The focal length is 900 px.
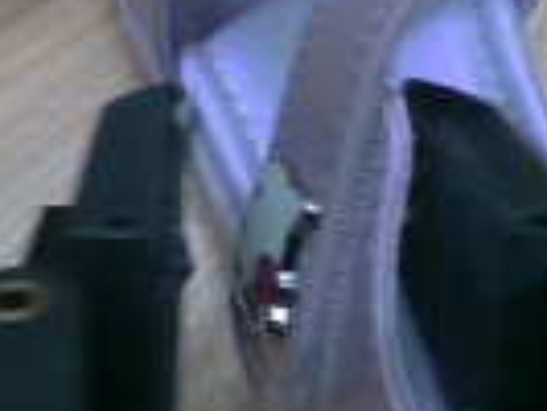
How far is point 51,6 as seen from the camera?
154 millimetres

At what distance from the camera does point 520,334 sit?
75 mm

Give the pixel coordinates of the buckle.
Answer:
[273, 240]

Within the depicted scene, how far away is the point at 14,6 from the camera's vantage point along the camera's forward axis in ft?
0.50

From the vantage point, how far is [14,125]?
5.72 inches

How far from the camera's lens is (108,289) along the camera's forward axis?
0.242ft

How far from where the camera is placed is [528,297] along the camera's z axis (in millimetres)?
74

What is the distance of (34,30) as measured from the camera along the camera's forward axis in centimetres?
15.2

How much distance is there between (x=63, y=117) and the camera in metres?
0.15
